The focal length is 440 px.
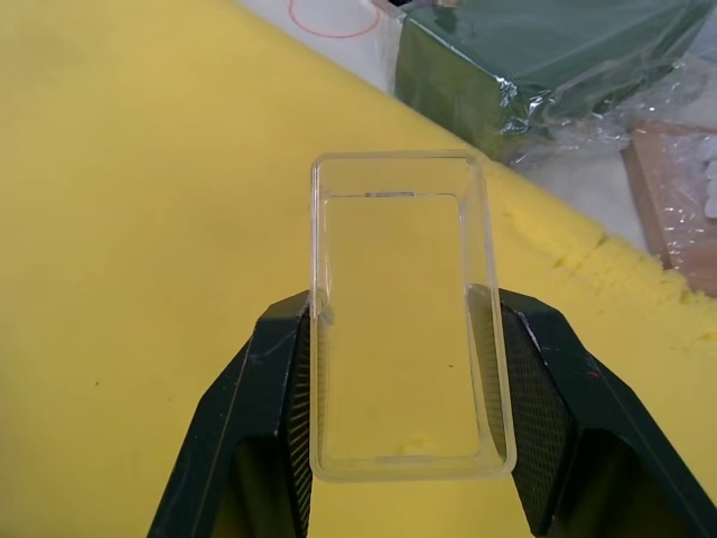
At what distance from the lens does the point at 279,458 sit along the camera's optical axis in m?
0.060

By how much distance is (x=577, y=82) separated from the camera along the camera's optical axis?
22.4 centimetres

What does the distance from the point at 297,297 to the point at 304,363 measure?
0.059ft

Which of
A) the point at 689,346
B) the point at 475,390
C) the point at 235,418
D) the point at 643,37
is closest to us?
the point at 235,418

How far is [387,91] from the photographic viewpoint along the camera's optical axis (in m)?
0.279

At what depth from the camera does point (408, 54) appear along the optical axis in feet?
0.809

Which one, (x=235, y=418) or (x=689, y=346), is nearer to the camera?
(x=235, y=418)

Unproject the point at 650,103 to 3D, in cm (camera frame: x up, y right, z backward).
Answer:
(10.0, 18.2, -27.1)

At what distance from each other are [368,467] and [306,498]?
1.2 centimetres

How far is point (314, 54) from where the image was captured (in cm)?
27.0

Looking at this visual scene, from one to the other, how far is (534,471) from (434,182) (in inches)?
2.50

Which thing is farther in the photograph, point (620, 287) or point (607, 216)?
point (607, 216)

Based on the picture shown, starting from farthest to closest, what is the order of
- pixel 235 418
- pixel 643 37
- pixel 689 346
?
pixel 643 37, pixel 689 346, pixel 235 418

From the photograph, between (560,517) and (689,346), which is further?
(689,346)

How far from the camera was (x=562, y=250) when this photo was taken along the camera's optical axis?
0.213m

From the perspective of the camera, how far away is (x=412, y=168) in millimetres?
101

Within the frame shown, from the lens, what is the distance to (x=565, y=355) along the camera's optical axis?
67 millimetres

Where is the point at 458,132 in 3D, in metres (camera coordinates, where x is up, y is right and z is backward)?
(0.073, 0.056, -0.245)

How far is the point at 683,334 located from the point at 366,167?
180 mm

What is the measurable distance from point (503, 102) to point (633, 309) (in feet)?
0.379

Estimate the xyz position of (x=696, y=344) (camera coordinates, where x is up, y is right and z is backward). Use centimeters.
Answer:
(-3.5, 15.0, -19.2)

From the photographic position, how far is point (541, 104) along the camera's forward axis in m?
0.220

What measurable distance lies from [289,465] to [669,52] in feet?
1.045
